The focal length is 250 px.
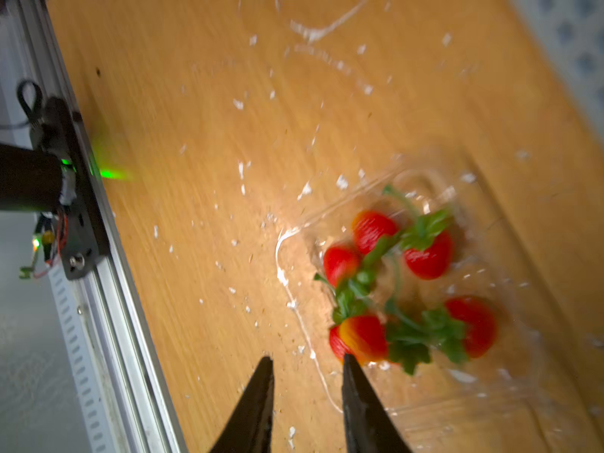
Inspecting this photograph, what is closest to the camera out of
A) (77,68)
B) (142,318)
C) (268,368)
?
(268,368)

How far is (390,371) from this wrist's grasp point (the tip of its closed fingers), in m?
0.087

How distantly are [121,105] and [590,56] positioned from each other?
0.368 metres

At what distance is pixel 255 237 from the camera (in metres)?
0.198

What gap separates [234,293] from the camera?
20.6 cm

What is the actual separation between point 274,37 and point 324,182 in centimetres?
11.3

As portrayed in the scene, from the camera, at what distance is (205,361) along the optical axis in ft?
0.719

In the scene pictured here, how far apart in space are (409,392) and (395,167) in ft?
0.408

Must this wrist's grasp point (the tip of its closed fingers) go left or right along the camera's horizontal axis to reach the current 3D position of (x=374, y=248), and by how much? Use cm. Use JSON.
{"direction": "right", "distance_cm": 4.4}

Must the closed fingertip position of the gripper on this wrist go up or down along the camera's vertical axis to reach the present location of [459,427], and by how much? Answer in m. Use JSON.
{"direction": "down", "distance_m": 0.052}

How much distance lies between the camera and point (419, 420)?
5.84 inches

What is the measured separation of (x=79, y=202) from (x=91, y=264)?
67mm

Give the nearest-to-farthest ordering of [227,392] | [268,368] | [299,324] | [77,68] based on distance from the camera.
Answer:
[268,368] < [299,324] < [227,392] < [77,68]

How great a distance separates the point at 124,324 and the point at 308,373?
206mm

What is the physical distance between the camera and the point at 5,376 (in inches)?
14.30

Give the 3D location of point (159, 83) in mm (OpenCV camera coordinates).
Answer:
(-141, -131, 247)

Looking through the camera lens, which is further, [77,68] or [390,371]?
[77,68]

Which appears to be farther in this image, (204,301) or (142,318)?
(142,318)

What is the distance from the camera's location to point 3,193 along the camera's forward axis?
0.759 feet

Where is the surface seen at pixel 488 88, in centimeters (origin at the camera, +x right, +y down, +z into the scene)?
(10.0, -6.9, 13.7)

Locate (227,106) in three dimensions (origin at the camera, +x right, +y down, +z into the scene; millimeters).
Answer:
(-62, -94, 211)

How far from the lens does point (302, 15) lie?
0.183 metres

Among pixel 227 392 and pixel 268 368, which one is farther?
pixel 227 392

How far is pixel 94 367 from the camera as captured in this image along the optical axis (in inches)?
10.87

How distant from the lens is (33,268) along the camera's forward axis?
29.2 centimetres

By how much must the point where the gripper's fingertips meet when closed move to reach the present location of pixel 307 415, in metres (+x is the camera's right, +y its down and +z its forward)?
(0.005, 0.073, 0.082)

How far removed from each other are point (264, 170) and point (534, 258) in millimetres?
169
